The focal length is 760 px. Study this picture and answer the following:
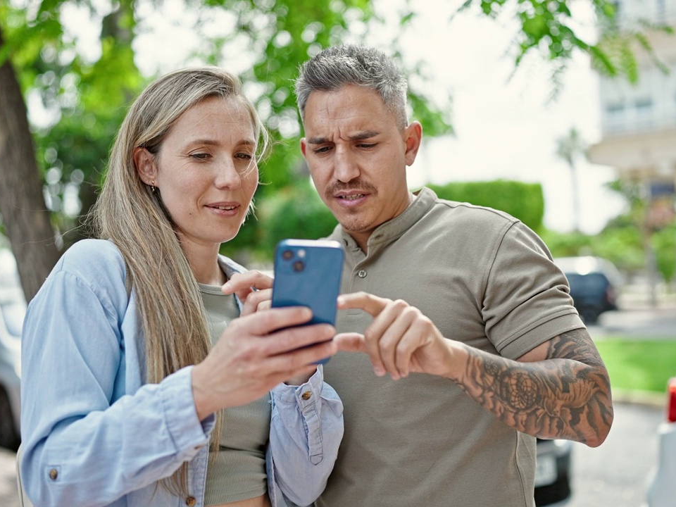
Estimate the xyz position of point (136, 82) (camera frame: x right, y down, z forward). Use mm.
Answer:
(-1711, -1459, 6431)

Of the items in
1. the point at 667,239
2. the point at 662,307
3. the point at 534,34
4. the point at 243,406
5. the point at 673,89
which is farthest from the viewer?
the point at 667,239

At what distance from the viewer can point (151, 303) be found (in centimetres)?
182

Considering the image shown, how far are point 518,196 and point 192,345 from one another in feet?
88.1

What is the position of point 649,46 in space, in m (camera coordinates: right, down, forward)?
(1.48, -0.99, 3.59)

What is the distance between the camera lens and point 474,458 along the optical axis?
2124 millimetres

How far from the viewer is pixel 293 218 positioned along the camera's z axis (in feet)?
80.9

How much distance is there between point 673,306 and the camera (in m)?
26.5

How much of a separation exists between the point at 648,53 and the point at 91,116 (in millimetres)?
7528

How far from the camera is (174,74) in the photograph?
2.04 metres

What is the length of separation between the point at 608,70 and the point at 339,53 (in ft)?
5.77

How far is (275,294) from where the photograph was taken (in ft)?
4.36

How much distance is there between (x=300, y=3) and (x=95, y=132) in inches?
242

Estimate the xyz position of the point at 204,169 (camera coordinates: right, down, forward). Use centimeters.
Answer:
(-35, -22, 199)

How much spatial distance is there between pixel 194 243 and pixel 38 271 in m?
2.42

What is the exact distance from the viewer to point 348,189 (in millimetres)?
2297

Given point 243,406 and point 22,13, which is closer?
point 243,406

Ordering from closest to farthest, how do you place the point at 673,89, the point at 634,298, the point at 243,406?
the point at 243,406 → the point at 673,89 → the point at 634,298

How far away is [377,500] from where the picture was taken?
215 cm

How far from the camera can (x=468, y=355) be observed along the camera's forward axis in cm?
174

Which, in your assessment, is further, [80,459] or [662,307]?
[662,307]

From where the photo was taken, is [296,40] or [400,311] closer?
[400,311]

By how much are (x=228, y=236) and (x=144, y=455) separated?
722mm
